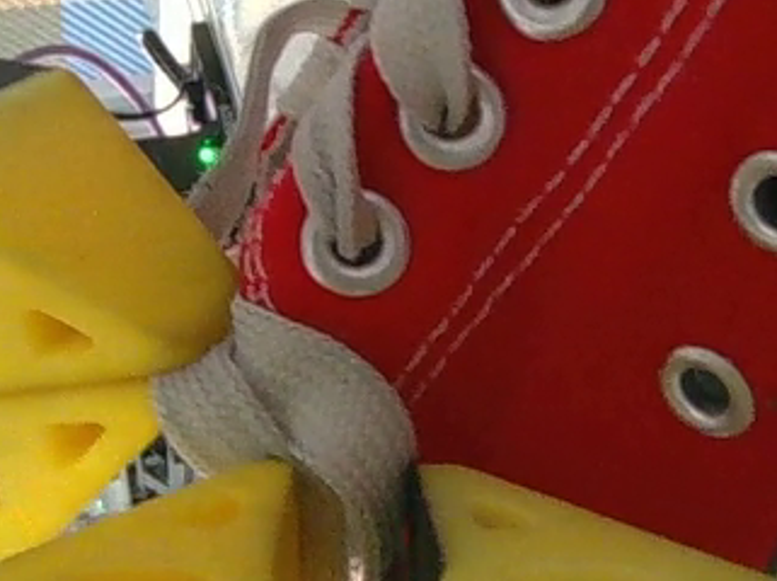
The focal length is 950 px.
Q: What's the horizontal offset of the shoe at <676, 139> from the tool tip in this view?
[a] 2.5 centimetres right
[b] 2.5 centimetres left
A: [a]
